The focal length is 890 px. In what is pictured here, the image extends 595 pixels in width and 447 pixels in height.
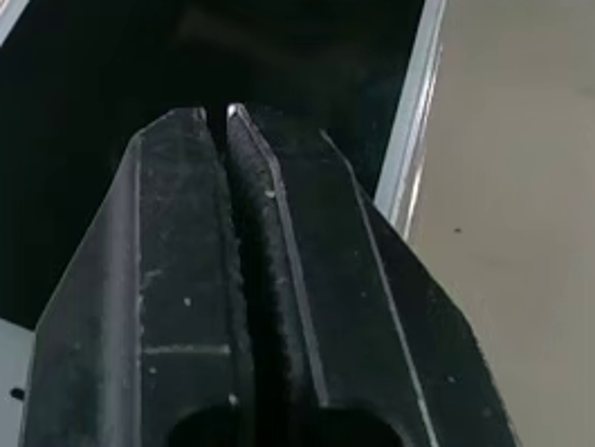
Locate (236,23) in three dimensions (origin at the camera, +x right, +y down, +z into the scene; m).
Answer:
(-0.008, -0.028, 0.121)

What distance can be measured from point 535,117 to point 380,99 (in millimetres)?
24

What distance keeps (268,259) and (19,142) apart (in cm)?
4.5

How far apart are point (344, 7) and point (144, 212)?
62 millimetres

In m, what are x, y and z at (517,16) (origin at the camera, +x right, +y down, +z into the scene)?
(0.034, -0.032, 0.141)

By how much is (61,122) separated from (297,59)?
1.38 inches

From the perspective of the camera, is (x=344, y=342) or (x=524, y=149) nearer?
(x=344, y=342)

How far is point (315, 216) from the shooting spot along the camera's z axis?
0.07 meters

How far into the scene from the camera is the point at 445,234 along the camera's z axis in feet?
0.38

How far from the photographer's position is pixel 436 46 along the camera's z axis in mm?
125

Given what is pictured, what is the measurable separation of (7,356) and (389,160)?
5.3 cm

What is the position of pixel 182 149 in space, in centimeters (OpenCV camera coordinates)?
(-1.1, -0.7, 8.3)

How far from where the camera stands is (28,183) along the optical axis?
0.320 ft

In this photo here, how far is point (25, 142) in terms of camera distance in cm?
10.1

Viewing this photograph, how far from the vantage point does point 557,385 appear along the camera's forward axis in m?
0.11

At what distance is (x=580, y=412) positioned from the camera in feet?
0.35

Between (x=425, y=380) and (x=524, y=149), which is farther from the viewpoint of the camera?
(x=524, y=149)

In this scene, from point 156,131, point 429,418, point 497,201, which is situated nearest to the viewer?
point 429,418

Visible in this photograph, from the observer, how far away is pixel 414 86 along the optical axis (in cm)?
12.1

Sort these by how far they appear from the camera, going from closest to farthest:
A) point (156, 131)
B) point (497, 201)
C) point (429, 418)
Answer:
point (429, 418)
point (156, 131)
point (497, 201)

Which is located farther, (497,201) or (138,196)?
(497,201)

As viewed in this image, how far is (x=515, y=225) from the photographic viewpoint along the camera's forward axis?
11.9 cm
